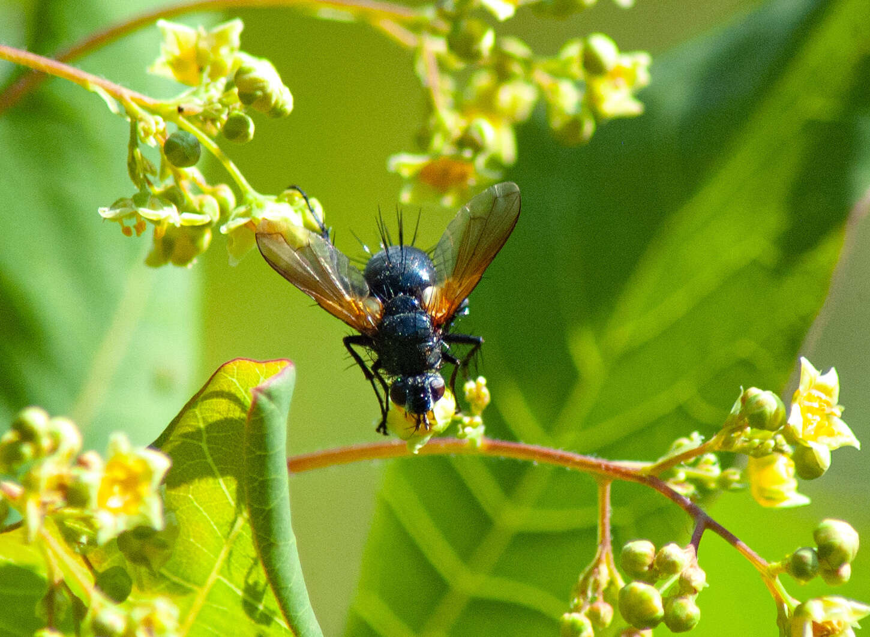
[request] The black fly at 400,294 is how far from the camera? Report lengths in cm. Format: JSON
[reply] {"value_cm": 6.5}
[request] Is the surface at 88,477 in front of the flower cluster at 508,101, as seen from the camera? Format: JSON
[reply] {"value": true}
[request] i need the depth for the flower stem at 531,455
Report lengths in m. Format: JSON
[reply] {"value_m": 0.052}
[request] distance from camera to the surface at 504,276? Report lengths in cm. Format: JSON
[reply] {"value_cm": 6.9}
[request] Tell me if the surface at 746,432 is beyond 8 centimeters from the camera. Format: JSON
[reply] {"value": false}
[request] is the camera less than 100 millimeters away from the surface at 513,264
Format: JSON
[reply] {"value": true}
